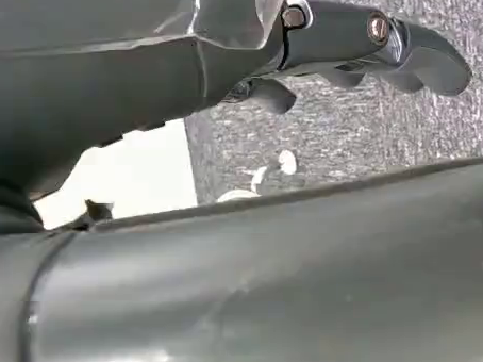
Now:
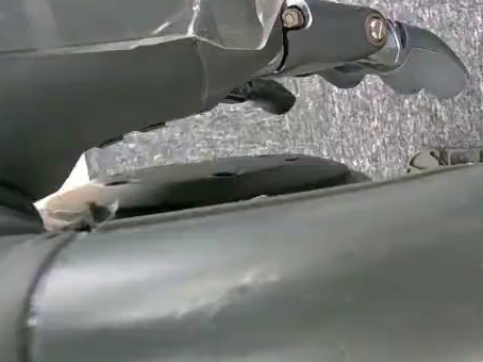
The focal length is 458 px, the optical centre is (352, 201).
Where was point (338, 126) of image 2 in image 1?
[436, 116]
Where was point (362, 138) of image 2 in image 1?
[461, 131]
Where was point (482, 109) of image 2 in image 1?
out of view
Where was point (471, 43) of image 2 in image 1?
out of view
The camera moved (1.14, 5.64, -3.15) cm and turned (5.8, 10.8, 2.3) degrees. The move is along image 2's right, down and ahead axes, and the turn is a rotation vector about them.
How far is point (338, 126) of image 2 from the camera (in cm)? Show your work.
In image 1: (436, 116)
Lens distortion: small
Without the rotation = (436, 116) rotated by (-5.8, -10.8, -2.3) degrees = (346, 163)
Disparity in y = 163 - 126 = 37 px
Pixels from centre = 163 - 201 = -38 px
Depth = (focal length * move down - pixels from centre * move ahead) / disparity = (458 * 5.64 - (-38) * (-3.15)) / 37 = (2583.12 - 119.7) / 37 = 2463.42 / 37 = 66.6 cm
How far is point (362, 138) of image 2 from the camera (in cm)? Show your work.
In image 1: (461, 131)
Lens distortion: small
Without the rotation = (461, 131) rotated by (-5.8, -10.8, -2.3) degrees = (370, 177)
Disparity in y = 177 - 138 = 39 px
Pixels from centre = 177 - 201 = -24 px
Depth = (focal length * move down - pixels from centre * move ahead) / disparity = (458 * 5.64 - (-24) * (-3.15)) / 39 = (2583.12 - 75.6) / 39 = 2507.52 / 39 = 64.3 cm
